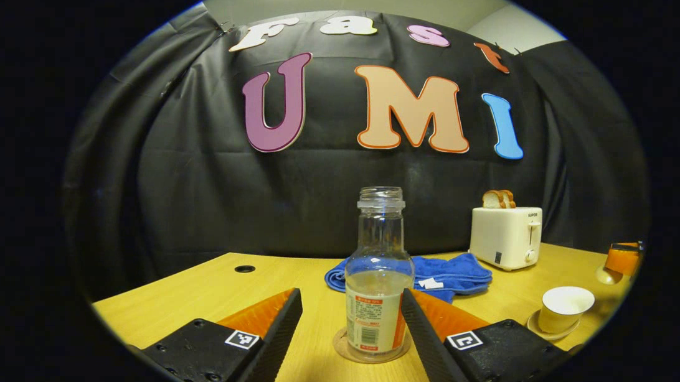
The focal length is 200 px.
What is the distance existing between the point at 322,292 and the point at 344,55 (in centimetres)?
75.2

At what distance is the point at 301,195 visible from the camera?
533 millimetres

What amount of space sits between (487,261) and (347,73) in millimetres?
719

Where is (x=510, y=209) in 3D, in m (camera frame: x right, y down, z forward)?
(0.379, 0.037, 0.324)

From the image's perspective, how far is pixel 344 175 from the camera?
1.708 ft

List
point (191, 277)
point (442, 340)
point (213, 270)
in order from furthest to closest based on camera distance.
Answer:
point (213, 270) > point (191, 277) > point (442, 340)

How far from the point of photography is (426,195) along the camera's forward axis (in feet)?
1.670

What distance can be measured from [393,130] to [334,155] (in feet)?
0.577

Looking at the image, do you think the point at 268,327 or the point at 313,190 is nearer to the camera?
the point at 268,327

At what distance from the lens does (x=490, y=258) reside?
360mm

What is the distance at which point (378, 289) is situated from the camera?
128mm

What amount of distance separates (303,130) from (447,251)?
573 millimetres

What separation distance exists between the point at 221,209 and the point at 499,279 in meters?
0.755

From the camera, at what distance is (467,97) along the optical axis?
0.498 m

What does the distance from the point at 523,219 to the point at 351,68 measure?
25.77 inches

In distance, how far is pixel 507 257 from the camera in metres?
0.295

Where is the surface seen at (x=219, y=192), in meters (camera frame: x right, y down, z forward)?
(-0.378, -0.002, 0.545)

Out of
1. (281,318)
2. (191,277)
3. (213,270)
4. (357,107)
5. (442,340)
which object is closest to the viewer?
(442,340)

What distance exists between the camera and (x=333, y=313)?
0.247 metres

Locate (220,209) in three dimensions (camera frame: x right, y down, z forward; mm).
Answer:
(-377, 59, 546)

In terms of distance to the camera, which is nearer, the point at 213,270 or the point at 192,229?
the point at 213,270

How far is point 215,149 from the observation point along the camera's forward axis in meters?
0.541
